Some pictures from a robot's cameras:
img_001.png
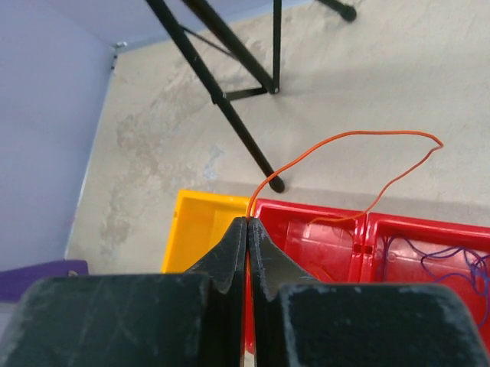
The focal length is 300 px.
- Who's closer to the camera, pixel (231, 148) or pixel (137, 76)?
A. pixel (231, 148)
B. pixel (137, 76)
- A
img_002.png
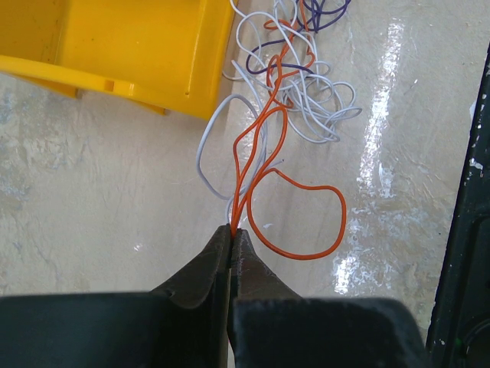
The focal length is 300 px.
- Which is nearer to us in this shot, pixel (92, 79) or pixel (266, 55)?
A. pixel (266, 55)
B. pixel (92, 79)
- B
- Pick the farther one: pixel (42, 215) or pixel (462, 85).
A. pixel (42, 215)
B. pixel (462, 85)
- A
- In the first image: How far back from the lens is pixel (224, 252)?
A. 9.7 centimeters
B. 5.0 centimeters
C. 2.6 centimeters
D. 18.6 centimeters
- A
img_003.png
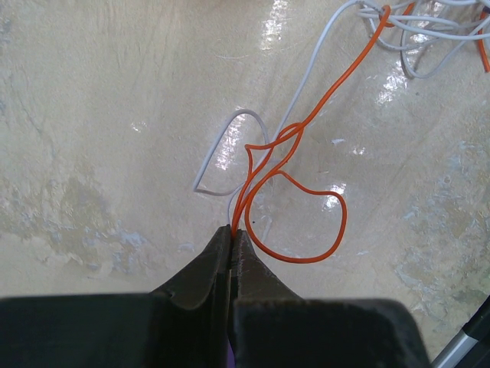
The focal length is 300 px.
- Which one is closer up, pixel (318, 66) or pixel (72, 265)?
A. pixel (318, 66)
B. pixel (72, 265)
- A
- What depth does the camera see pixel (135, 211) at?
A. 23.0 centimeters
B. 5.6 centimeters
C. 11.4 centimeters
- A
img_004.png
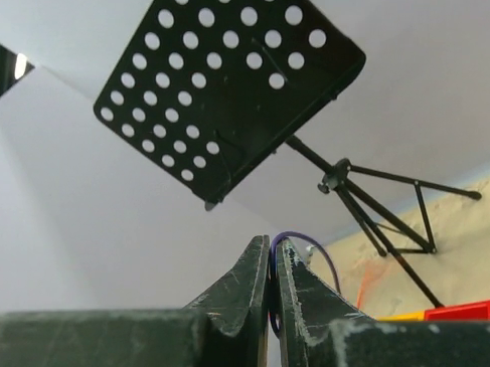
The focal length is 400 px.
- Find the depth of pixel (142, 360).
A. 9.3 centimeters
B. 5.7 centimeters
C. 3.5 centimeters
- C
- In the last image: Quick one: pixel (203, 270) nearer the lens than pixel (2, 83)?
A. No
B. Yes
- B
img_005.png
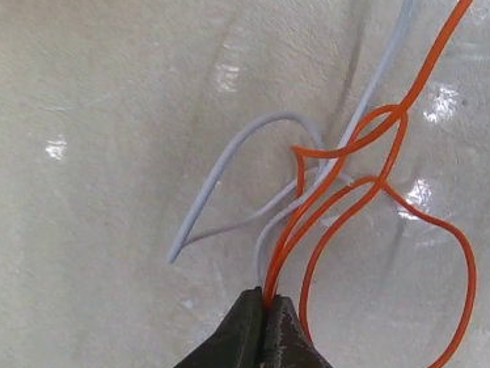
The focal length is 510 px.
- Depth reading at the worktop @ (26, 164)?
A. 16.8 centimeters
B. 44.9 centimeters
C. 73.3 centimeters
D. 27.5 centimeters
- A
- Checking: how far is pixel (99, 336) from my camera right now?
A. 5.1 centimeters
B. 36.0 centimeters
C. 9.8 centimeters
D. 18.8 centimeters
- D
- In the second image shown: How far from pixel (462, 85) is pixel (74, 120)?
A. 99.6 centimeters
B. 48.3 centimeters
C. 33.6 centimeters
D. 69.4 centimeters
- C
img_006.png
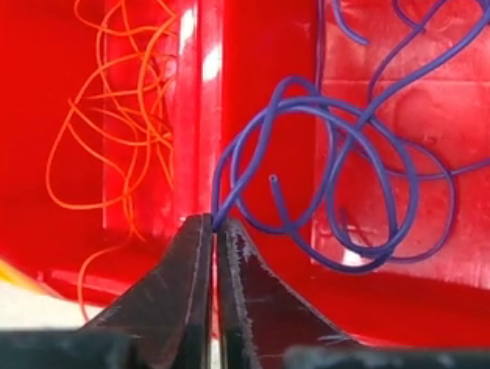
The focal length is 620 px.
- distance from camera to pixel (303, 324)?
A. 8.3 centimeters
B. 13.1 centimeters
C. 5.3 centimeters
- A
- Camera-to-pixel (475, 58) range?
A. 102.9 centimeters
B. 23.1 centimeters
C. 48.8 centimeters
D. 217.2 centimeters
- B
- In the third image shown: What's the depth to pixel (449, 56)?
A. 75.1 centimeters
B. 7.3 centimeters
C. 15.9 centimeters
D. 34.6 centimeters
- C
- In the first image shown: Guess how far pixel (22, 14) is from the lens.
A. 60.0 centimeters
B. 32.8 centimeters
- A
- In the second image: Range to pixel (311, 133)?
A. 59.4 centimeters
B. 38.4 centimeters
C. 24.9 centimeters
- C
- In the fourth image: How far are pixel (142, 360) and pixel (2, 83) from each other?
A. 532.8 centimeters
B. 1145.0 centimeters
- A
